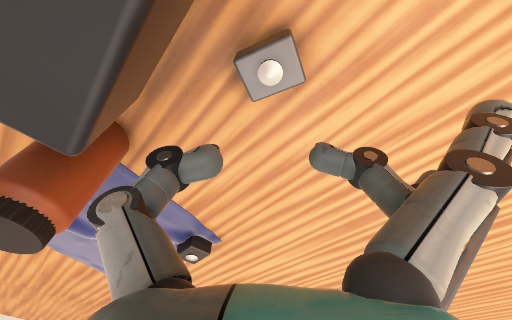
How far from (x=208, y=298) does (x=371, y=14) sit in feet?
0.71

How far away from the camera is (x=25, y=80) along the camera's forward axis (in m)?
0.12

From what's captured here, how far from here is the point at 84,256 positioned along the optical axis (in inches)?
18.02

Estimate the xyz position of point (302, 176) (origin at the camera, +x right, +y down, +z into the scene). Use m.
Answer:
(0.058, 0.021, 0.290)

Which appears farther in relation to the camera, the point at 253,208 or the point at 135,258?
the point at 253,208

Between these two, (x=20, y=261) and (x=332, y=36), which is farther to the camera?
(x=20, y=261)

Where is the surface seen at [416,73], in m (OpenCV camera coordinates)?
(0.141, -0.076, 0.204)

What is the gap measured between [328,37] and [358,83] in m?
0.05

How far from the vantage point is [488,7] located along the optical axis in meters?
0.17

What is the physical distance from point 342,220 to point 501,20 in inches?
10.37

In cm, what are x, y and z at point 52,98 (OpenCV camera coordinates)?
(-11.1, -3.4, 12.6)

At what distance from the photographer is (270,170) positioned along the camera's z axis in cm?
28.6

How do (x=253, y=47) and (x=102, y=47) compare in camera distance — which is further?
(x=253, y=47)

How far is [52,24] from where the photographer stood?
0.10 metres

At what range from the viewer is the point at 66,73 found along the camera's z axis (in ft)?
0.38

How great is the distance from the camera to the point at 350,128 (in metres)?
0.24

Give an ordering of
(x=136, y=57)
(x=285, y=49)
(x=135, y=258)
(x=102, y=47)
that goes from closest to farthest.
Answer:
(x=135, y=258), (x=102, y=47), (x=136, y=57), (x=285, y=49)

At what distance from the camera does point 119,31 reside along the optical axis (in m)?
0.10

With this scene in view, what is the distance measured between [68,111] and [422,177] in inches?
7.57

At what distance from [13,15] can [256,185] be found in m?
0.25

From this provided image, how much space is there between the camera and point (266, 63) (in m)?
0.18

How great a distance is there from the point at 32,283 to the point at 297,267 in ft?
2.12

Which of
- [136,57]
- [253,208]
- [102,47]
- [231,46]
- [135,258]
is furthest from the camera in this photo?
[253,208]
